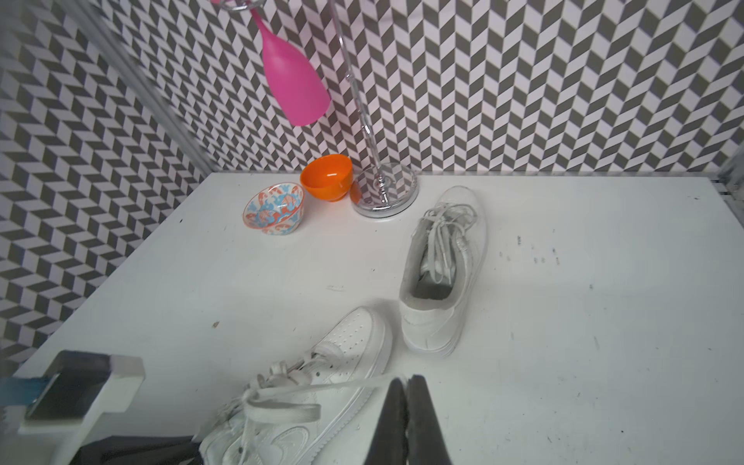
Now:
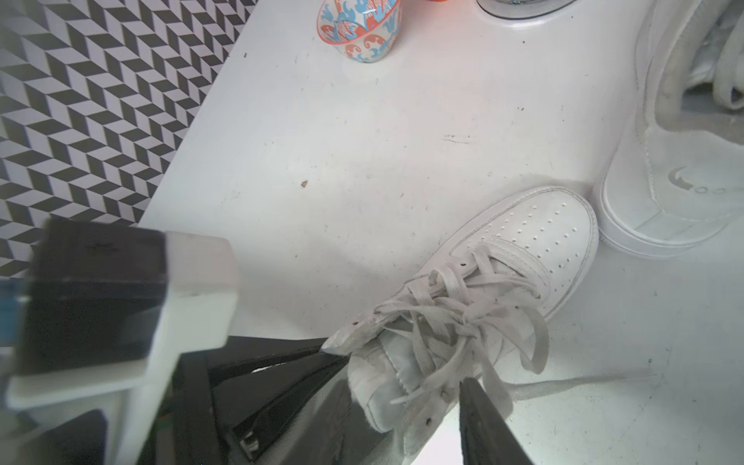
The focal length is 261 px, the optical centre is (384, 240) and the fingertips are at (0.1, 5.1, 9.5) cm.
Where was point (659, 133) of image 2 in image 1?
[399, 298]
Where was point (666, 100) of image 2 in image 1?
[405, 282]
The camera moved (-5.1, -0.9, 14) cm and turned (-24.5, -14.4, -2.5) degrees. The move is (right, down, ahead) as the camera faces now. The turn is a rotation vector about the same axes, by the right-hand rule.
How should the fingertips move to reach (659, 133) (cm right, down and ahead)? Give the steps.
Same point in image 1: (399, 298)
Lens distortion: small
Corrected for the turn = (399, 298) rotated by (24.5, 14.4, 2.5) degrees = (468, 186)
Parallax in x = 468 - 659 = -191 px
Pixels from centre = 468 - 384 = 84 px
Depth = (focal length * move right - pixels from centre * move ahead) / parallax = (261 * (-5.1) - 84 * 14) / (-191) = (-1331.1 - 1176) / (-191) = -2507.1 / (-191) = 13.1 cm
Right of the camera: about 13.8 cm
Down from the camera: about -5.1 cm
From the fingertips = (right, down, depth) - fingertips = (13.8, -5.1, 13.1) - (0.1, 5.1, 9.5) = (13.7, -10.2, 3.6) cm
Between the fingers? no
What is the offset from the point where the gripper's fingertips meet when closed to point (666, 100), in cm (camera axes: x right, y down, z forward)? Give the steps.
Same point in image 1: (405, 282)
Lens distortion: small
Corrected for the turn = (405, 282) rotated by (24.5, 14.4, 2.5) degrees = (477, 169)
Parallax in x = 477 - 666 = -189 px
Pixels from centre = 477 - 384 = 93 px
Depth = (focal length * move right - pixels from centre * move ahead) / parallax = (261 * (-5.1) - 93 * 14) / (-189) = (-1331.1 - 1302) / (-189) = -2633.1 / (-189) = 13.9 cm
Right of the camera: about 15.0 cm
Down from the camera: about -7.1 cm
From the fingertips = (right, down, depth) - fingertips = (15.0, -7.1, 13.9) - (0.1, 5.1, 9.5) = (14.9, -12.2, 4.4) cm
Between the fingers? no
